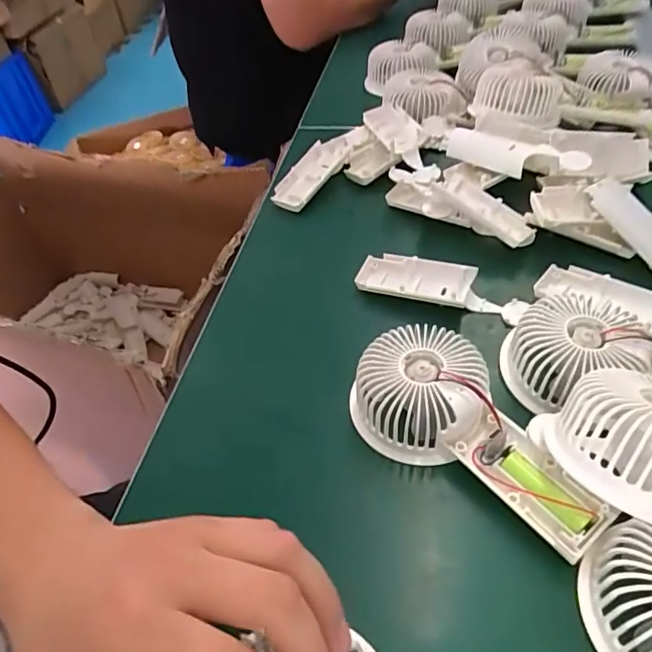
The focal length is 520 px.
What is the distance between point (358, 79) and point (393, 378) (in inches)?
19.43

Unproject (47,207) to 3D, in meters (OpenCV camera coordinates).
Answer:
(-0.543, -0.230, 1.021)

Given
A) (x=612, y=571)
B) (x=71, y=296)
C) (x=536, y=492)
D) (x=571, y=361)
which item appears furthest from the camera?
(x=71, y=296)

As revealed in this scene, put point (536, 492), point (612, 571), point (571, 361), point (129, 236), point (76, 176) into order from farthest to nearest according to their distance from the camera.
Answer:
1. point (129, 236)
2. point (76, 176)
3. point (571, 361)
4. point (536, 492)
5. point (612, 571)

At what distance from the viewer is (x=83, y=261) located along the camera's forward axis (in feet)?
3.66

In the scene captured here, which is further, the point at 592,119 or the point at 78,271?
the point at 78,271

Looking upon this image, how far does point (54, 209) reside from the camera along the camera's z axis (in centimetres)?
101.0

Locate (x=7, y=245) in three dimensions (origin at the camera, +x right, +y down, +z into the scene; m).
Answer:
(-0.694, -0.175, 1.144)

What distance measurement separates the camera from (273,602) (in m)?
0.20

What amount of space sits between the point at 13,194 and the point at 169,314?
38.2 cm

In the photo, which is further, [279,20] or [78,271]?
[78,271]

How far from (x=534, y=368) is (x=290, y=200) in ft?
0.93

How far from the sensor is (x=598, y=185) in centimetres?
40.7

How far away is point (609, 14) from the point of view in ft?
2.30

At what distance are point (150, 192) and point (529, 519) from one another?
742 millimetres

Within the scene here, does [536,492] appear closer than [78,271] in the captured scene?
Yes

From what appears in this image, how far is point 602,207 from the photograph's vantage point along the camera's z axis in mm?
406

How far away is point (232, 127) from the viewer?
0.97 metres

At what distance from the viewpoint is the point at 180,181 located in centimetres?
76.7

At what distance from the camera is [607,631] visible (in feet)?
0.78

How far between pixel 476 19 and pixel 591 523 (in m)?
0.67

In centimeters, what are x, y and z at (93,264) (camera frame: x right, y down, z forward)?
(-49.5, -13.0, 111.7)

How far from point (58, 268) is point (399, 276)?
0.97 m
